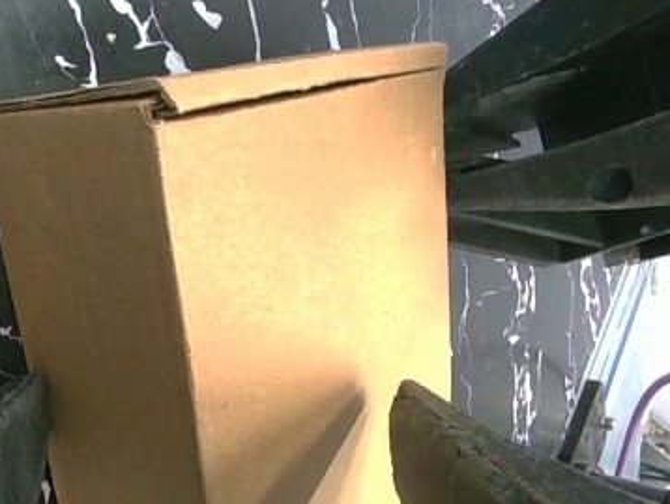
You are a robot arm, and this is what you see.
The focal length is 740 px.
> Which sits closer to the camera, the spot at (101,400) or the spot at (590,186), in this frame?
It looks like the spot at (101,400) is nearer.
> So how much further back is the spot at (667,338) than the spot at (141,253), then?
The spot at (667,338) is 26 inches farther back.
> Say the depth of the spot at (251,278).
The camera is 5 inches from the spot at (251,278).
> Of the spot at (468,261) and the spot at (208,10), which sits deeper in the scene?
The spot at (468,261) is deeper.
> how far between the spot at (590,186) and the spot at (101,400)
roughly 5 inches
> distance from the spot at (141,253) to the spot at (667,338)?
30 inches or so.
